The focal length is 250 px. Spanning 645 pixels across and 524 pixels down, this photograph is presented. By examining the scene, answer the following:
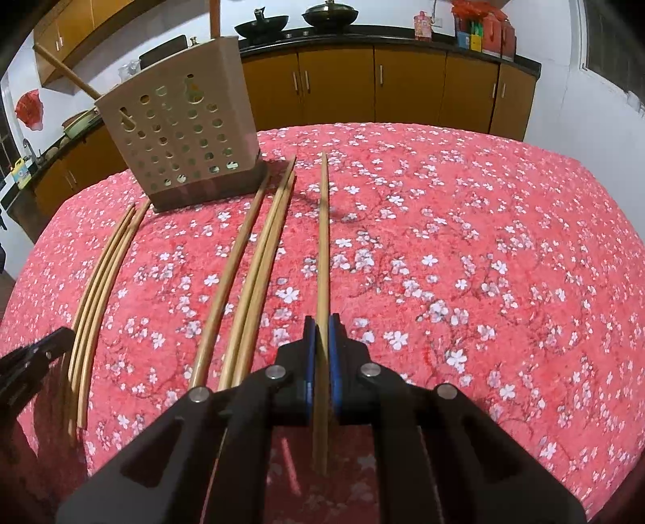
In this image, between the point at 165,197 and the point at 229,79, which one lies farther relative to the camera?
the point at 165,197

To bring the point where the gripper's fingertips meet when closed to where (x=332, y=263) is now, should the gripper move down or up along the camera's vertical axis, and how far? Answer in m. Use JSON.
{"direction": "up", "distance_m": 0.037}

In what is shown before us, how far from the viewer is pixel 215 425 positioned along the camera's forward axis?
5.9 cm

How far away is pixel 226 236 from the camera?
18.3 cm

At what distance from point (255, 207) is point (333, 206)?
6.4 centimetres

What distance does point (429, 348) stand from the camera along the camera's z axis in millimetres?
116

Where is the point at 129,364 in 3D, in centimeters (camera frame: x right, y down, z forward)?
(-12.9, 6.8, 11.8)

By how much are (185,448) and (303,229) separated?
155 millimetres

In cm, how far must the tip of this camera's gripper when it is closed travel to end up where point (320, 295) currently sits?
2.1

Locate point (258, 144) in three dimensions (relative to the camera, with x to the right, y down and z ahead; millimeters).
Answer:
(-62, -115, 216)

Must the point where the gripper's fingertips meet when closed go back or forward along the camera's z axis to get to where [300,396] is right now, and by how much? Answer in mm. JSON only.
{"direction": "back", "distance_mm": 59}

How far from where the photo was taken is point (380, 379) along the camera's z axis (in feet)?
0.24

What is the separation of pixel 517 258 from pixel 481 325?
0.238 ft

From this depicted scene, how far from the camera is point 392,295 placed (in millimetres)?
139

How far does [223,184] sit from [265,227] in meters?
0.08

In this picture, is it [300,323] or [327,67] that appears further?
[327,67]

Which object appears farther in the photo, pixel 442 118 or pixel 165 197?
pixel 442 118

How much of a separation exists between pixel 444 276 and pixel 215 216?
0.19 meters

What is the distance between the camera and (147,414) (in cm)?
9.9

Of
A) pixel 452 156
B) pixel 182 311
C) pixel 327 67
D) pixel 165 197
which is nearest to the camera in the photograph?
pixel 182 311

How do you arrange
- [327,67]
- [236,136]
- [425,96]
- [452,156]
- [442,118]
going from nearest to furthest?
1. [236,136]
2. [452,156]
3. [327,67]
4. [425,96]
5. [442,118]

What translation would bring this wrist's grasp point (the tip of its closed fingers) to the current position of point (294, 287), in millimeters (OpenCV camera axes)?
(-17, -21, 19)

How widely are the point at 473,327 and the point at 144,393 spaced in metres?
0.20

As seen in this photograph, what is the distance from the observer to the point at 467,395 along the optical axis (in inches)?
3.82

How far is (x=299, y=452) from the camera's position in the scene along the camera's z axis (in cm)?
9.0

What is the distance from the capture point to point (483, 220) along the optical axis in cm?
17.2

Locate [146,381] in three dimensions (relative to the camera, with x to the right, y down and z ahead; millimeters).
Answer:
(-110, 74, 113)
